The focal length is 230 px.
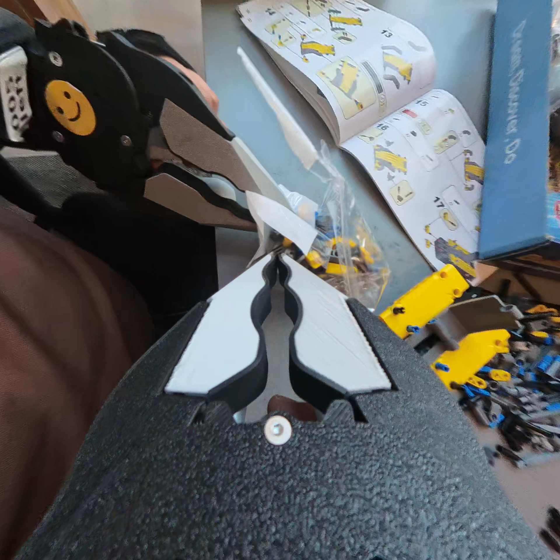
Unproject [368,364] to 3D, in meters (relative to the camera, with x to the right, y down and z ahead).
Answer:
(0.027, 0.026, 0.071)

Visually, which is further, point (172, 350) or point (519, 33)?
point (519, 33)

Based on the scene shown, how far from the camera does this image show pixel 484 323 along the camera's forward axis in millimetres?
161

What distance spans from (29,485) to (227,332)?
204 millimetres

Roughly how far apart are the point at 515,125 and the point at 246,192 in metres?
0.252

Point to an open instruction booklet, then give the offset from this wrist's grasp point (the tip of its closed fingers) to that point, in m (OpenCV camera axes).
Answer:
(390, 100), offset (0.108, -0.160, 0.075)

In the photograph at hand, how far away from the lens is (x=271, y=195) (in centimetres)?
15.7

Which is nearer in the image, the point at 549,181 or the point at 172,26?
the point at 549,181

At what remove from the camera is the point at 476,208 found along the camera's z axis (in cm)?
22.9

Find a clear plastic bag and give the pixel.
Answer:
(336, 239)

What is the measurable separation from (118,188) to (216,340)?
15.2cm

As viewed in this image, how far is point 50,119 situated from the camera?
0.453ft

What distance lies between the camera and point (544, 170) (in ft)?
0.573

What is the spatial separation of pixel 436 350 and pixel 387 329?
122mm

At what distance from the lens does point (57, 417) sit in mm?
174

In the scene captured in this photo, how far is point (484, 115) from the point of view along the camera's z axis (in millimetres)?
249

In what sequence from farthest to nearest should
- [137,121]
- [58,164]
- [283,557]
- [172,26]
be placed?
[172,26] > [58,164] > [137,121] > [283,557]

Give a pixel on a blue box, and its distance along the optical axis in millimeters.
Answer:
[518,136], 203 millimeters

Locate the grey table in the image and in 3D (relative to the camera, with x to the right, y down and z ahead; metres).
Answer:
(242,100), at (-0.037, -0.179, 0.233)

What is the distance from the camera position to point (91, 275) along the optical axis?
0.238 metres

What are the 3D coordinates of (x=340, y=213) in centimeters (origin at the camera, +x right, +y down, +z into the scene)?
(3.6, -3.9, 13.8)
